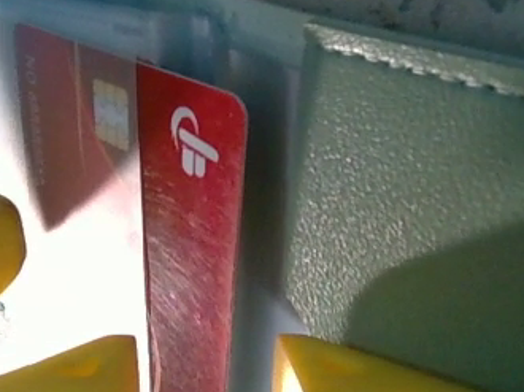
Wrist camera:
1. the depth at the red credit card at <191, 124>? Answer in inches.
4 inches.
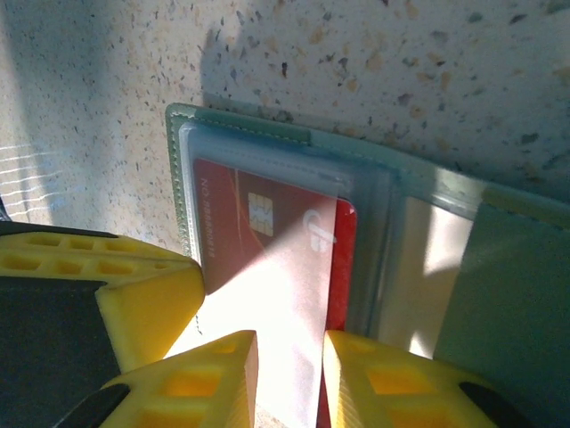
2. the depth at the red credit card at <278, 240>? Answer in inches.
4 inches.
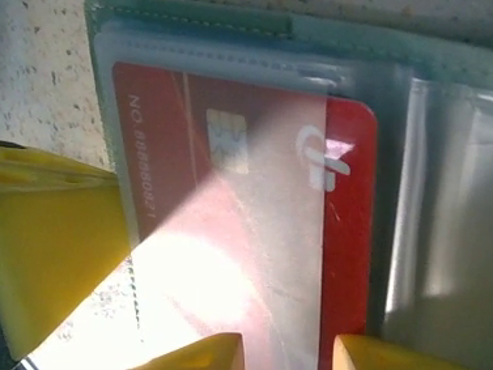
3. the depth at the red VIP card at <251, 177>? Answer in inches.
3 inches.
